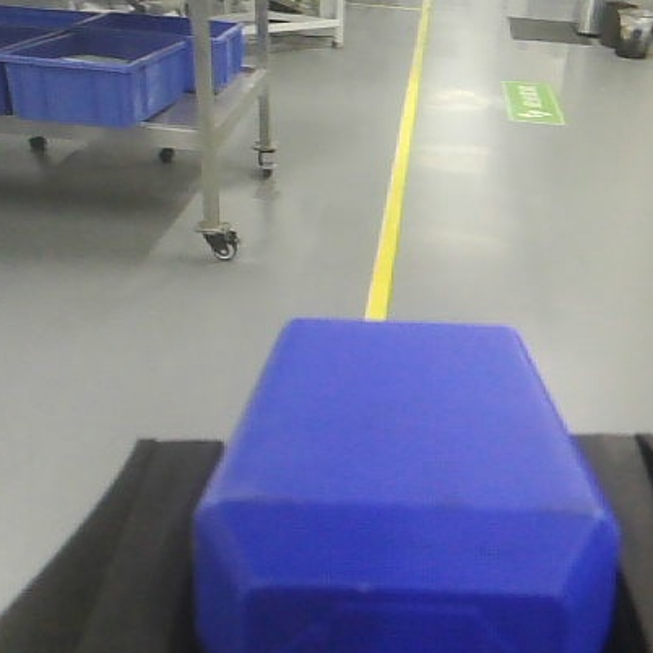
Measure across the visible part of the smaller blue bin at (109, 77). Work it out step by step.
Actual size ≈ 47.7 cm
Endpoints: (8, 77), (182, 77)
Size in pixels = 182 − 8 = 174 px
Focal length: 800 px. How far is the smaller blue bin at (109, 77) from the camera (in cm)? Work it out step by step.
Distance = focal length × actual size / size in pixels = 800 × 47.7 / 174 = 219.3 cm
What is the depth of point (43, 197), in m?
2.651
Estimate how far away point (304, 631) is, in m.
0.070
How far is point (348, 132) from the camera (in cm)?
340.0
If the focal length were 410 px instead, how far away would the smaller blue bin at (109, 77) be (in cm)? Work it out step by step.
Distance = focal length × actual size / size in pixels = 410 × 47.7 / 174 = 112.4 cm
